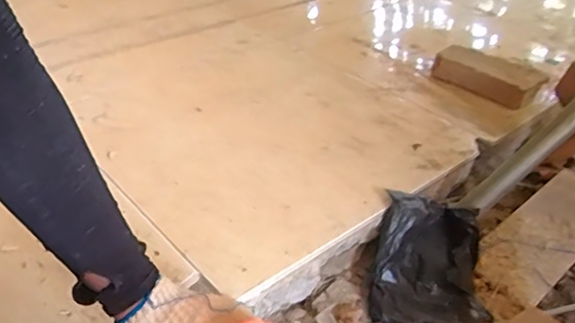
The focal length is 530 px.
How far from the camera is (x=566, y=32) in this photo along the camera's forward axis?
46.77 inches

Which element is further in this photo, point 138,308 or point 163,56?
point 163,56

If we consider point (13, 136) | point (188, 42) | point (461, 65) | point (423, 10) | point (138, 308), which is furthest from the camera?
point (423, 10)

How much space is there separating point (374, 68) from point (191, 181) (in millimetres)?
472

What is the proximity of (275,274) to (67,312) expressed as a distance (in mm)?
216

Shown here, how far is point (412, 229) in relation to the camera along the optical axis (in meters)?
0.665

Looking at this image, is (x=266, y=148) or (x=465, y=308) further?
(x=266, y=148)

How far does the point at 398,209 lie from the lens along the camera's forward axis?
26.50 inches

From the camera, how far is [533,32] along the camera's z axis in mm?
1232

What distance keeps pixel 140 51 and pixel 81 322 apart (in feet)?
2.168

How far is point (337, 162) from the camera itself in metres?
0.762

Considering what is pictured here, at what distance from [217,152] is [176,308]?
0.386 m

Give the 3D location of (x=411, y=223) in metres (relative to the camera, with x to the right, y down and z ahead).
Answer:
(0.149, 0.075, 0.654)

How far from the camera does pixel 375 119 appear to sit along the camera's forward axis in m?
0.864

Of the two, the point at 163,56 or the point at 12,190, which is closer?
the point at 12,190

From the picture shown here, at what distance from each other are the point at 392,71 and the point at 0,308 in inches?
29.77

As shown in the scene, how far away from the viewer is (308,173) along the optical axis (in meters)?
0.746

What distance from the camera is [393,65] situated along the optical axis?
1033mm

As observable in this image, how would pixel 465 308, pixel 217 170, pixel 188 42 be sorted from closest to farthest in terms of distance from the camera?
pixel 465 308
pixel 217 170
pixel 188 42

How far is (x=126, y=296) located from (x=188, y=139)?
422 mm

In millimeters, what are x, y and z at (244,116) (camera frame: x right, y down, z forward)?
(-69, -73, 856)

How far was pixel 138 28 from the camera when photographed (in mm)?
1192

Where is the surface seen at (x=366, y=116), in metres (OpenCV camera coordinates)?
(0.128, -0.074, 0.871)
